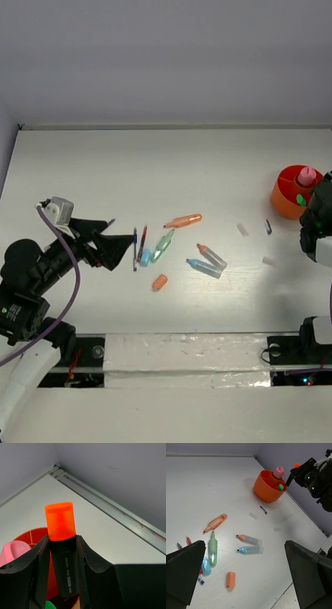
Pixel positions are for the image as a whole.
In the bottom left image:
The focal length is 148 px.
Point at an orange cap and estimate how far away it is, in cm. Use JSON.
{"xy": [60, 523], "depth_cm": 13.0}
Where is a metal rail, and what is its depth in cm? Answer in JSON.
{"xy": [120, 517], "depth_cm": 34.6}
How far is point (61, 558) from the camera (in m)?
0.136
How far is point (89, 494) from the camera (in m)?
0.418
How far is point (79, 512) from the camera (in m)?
0.372
